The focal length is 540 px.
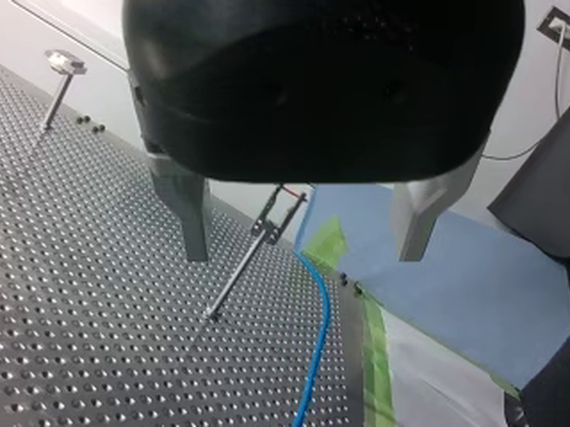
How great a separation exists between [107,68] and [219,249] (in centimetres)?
82.6

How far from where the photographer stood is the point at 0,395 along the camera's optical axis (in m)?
0.34

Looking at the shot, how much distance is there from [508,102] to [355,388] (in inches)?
44.87

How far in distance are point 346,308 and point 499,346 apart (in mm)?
461

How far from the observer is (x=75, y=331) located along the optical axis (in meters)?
0.43

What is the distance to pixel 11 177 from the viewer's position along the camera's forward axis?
598 millimetres

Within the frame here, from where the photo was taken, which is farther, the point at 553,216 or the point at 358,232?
the point at 553,216

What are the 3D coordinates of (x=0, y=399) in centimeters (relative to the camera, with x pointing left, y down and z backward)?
(18.0, 11.8, -33.3)

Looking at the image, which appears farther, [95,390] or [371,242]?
[371,242]

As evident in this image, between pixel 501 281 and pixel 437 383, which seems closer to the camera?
pixel 437 383

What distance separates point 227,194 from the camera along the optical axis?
1408 millimetres

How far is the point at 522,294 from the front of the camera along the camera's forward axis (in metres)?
1.26

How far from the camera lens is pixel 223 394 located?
0.47m

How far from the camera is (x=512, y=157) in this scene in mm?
1543

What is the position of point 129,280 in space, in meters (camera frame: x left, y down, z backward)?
(0.159, 0.068, -0.546)

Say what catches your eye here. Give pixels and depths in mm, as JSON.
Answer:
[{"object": "slim clip post", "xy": [236, 274], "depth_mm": 568}]

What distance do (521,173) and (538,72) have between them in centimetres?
27.1

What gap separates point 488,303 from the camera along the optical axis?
120.8 centimetres
